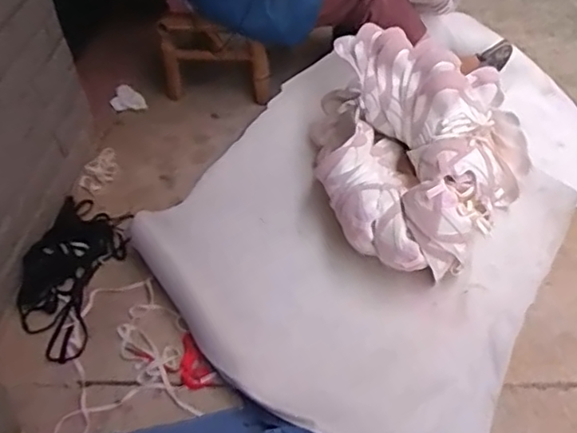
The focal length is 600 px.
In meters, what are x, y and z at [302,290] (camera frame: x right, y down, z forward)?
(0.027, 0.147, 1.188)

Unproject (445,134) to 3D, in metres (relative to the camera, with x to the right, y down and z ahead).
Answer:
(0.313, -0.163, 1.174)

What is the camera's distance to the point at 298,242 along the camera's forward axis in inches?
50.33

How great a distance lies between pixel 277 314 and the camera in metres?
1.138

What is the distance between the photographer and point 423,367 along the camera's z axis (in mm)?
1061

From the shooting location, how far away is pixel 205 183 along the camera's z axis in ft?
4.598

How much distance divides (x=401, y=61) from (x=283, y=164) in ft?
1.199

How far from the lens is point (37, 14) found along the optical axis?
126.2 centimetres

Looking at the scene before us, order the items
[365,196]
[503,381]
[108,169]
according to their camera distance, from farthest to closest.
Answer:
[108,169] → [365,196] → [503,381]

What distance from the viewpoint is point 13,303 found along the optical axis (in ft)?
3.906

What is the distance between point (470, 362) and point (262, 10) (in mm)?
932

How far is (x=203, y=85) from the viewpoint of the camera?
1.746 m

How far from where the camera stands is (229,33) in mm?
1545

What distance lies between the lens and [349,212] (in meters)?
1.157

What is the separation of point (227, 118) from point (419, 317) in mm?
762

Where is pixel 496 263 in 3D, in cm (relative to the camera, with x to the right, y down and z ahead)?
(43.5, 9.8, 122.7)

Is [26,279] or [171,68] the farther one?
[171,68]

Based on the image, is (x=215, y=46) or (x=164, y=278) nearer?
(x=164, y=278)

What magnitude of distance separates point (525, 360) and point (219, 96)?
1.068m

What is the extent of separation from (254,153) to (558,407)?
85.0 centimetres

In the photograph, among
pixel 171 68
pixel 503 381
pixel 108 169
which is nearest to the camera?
pixel 503 381

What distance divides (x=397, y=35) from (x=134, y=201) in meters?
0.712

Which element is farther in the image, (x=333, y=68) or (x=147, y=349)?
(x=333, y=68)
